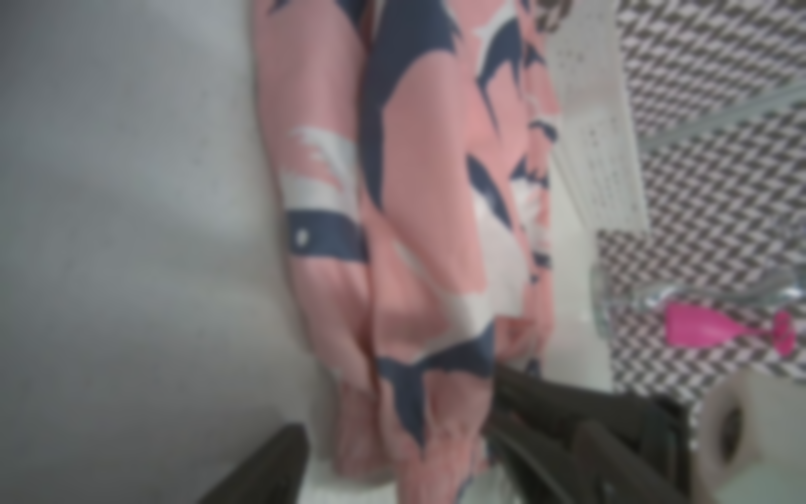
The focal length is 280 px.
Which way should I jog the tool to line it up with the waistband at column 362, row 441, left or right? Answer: left
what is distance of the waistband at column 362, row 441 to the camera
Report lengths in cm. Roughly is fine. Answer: 11
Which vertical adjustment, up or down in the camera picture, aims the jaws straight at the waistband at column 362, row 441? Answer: down
